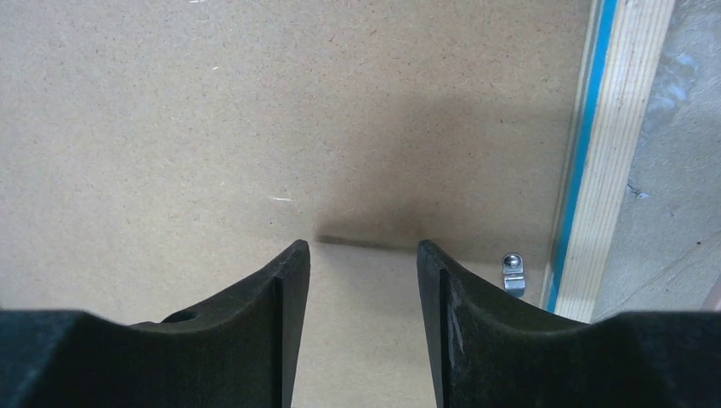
real distance the spot at 324,317 to the spot at 282,35 (cm) = 13.1
the spot at 241,377 observed depth (cm) = 6.9
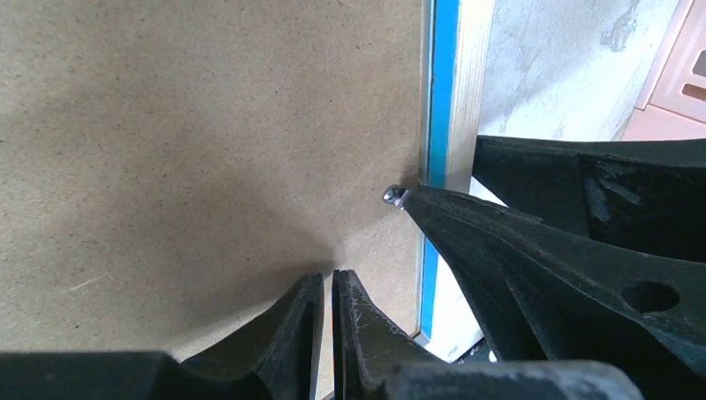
real distance the spot at 411,278 to the spot at 133,165 (cm) = 13.7
the spot at 304,302 observed depth (cm) = 10.9
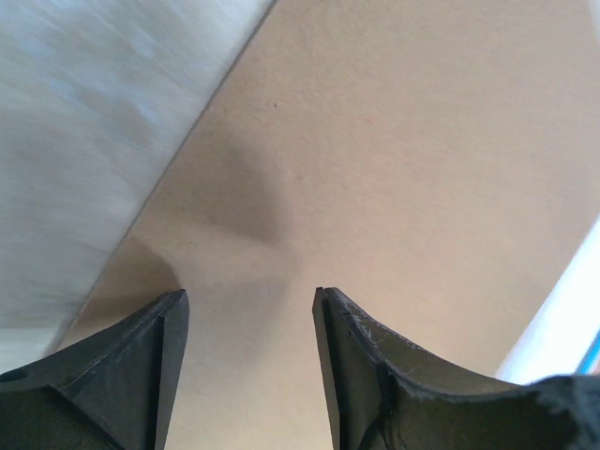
real distance the spot at 159,340 to the spot at 427,151 (cm) = 15.3
the spot at 159,340 observed depth (cm) = 10.8
